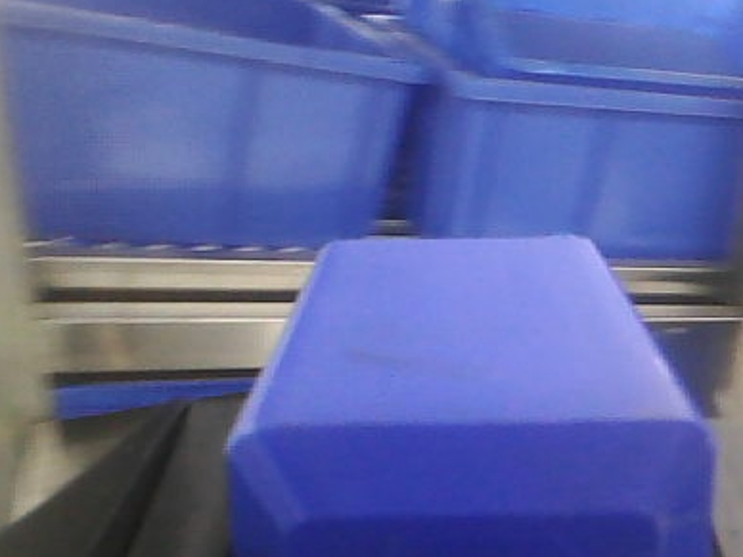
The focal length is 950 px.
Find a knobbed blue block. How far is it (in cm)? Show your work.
Position in the image: (470, 510)
Opposite edges: (230, 505), (711, 505)
Size in pixels = 711 - 230 = 481 px
True size ≈ 4.1 cm
Distance from the camera = focal length · true size / size in pixels = 950 · 4.1 / 481 = 8.1 cm
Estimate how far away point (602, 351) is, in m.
0.09
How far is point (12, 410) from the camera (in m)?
0.63
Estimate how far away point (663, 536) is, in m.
0.08
